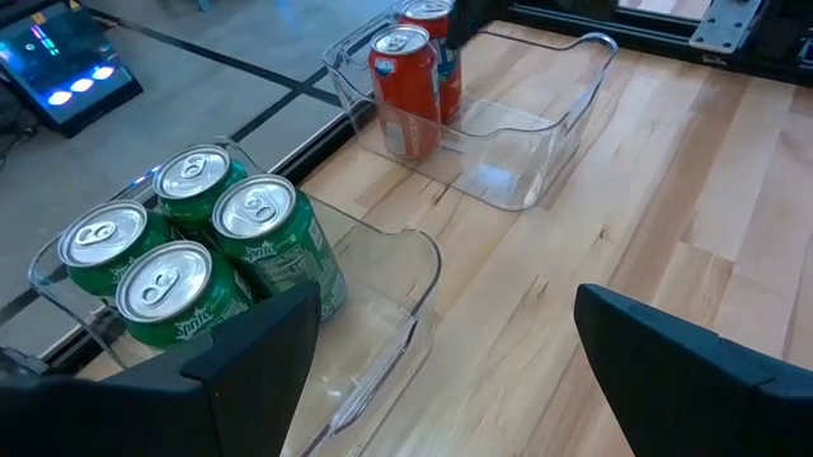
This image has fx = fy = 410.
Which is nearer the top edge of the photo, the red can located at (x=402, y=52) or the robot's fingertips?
The red can located at (x=402, y=52) is closer to the top edge than the robot's fingertips.
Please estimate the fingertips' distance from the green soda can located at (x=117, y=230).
Close to 9.9 inches.
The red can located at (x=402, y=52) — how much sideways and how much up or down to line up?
Translate 0.7 inches left and 3.2 inches up.
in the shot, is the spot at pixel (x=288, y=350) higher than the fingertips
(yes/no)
No.
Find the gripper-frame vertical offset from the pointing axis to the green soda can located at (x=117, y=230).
Move the gripper 1.3 inches down.
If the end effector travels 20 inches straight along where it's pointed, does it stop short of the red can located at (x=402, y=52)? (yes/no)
No.
